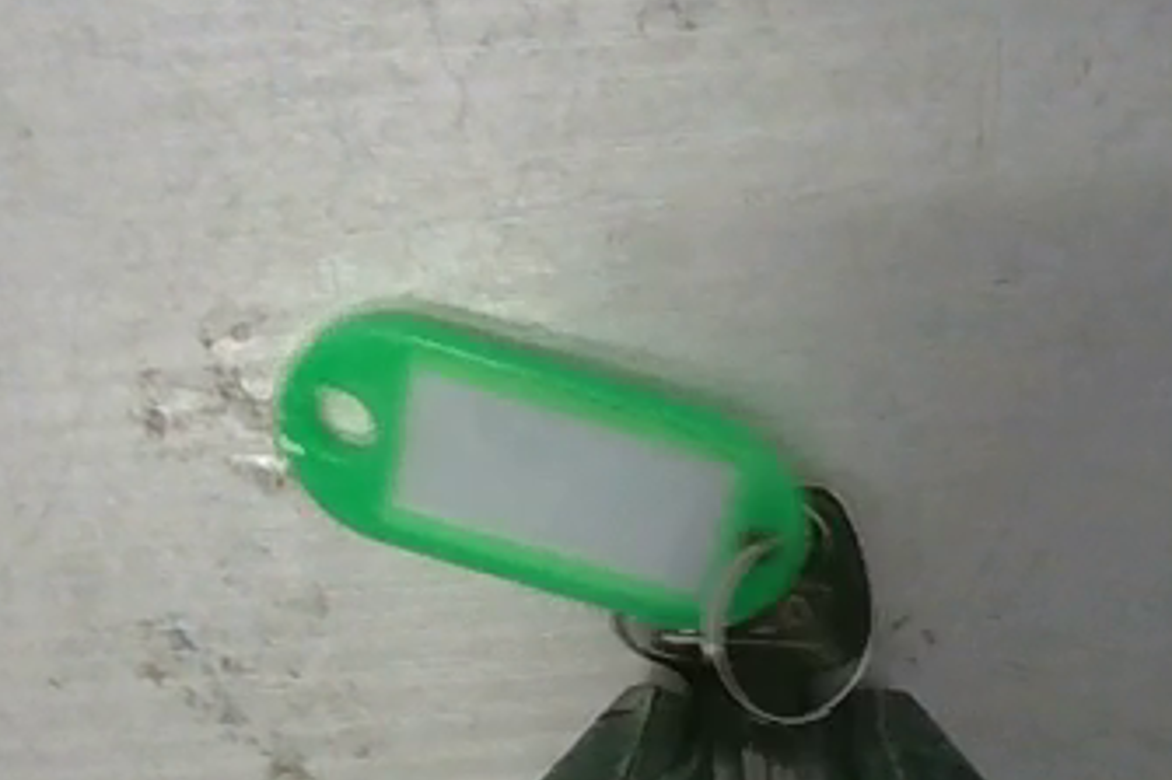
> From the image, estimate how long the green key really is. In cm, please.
4.9 centimeters.
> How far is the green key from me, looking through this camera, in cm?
13.9 centimeters.
